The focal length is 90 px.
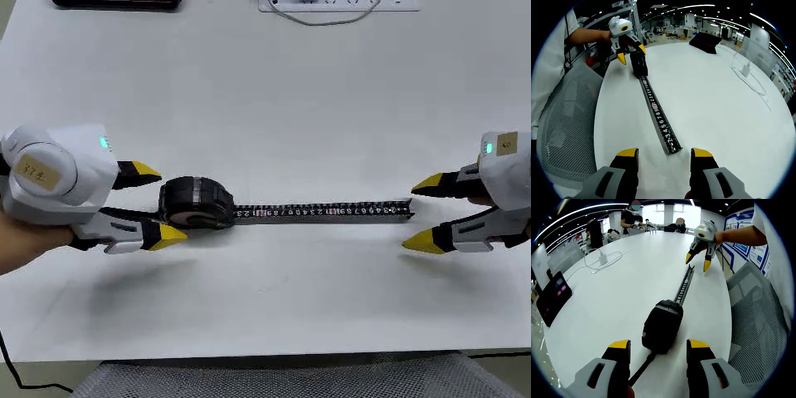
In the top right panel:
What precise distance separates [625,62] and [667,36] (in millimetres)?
4744

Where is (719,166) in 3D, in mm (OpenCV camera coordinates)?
(99, 111, 108)

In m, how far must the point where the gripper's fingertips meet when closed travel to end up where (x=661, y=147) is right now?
0.025

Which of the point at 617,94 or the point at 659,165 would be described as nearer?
the point at 659,165

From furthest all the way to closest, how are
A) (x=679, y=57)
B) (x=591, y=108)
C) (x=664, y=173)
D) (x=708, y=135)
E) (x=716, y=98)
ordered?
(x=679, y=57)
(x=591, y=108)
(x=716, y=98)
(x=708, y=135)
(x=664, y=173)

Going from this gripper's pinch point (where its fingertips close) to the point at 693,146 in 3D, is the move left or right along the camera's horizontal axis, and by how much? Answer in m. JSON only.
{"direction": "right", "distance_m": 0.048}

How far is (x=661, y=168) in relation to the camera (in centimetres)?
12.1

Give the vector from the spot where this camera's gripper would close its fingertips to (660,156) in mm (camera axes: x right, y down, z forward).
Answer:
(-11, 26, 9)

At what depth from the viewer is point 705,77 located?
251 mm

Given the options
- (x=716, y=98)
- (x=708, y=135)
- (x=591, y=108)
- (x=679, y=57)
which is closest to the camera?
(x=708, y=135)

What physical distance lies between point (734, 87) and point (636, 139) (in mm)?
322

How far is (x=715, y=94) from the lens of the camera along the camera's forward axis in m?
0.208

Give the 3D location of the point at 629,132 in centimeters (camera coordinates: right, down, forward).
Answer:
(-7.4, 5.6, 16.4)

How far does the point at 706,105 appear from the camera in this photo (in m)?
0.189

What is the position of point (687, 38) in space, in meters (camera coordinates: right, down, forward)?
(1.089, -3.221, 3.234)

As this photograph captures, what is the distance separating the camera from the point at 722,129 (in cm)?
15.1

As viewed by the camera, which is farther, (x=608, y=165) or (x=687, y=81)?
(x=687, y=81)

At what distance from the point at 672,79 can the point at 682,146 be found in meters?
0.187

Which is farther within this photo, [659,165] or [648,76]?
[648,76]

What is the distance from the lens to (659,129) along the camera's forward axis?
160 mm

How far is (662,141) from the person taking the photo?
150mm

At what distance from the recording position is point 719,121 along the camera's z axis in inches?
6.41

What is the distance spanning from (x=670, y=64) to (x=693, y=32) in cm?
488.2

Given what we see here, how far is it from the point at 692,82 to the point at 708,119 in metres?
0.120

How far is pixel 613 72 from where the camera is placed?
1.113 ft

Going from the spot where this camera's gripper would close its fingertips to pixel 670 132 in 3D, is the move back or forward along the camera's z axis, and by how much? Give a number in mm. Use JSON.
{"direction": "forward", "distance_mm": 22}

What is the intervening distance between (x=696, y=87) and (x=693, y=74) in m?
0.066
